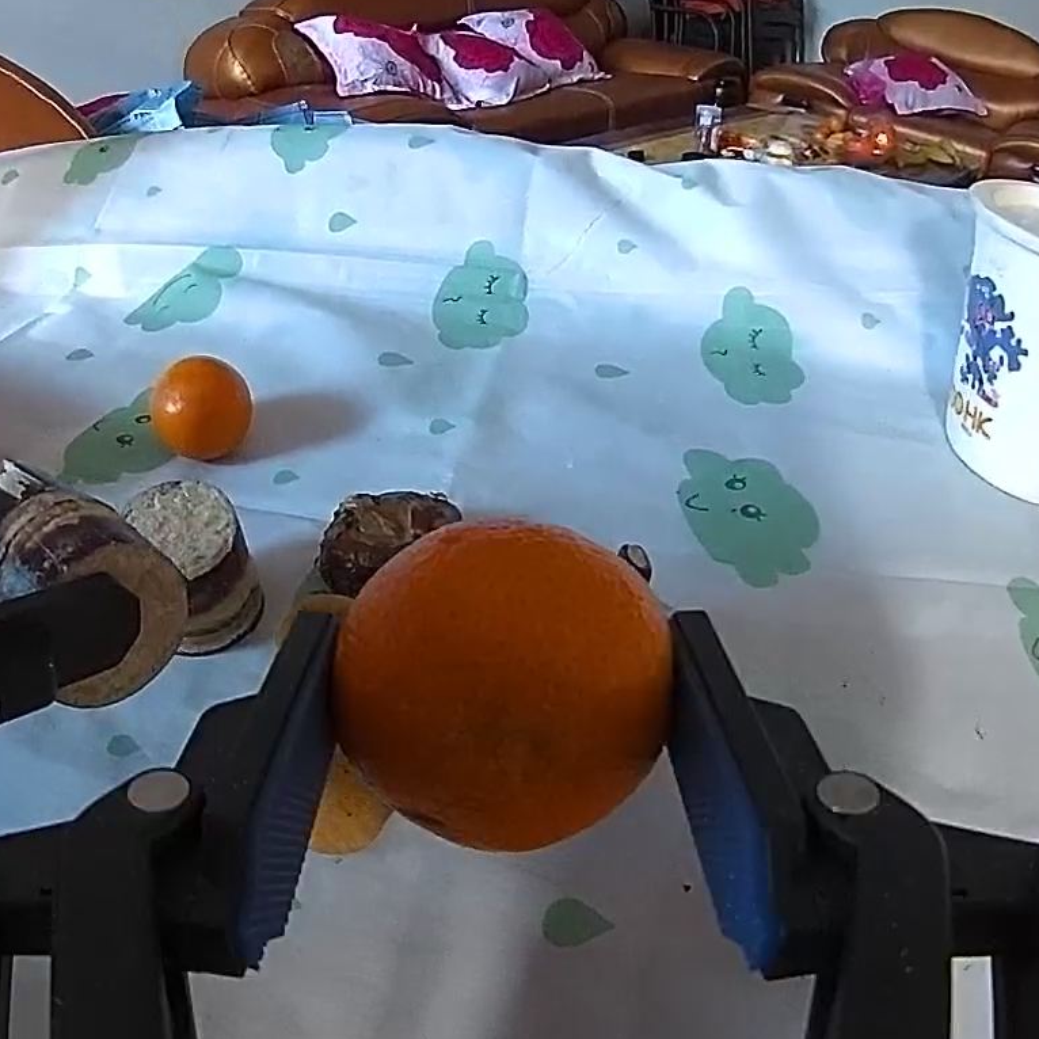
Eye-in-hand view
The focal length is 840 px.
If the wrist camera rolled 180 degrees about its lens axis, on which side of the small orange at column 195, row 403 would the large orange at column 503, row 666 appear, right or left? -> Left
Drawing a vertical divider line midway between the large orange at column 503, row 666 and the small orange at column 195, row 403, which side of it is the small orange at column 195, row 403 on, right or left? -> Left
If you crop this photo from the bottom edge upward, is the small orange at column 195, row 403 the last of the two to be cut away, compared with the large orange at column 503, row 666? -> Yes
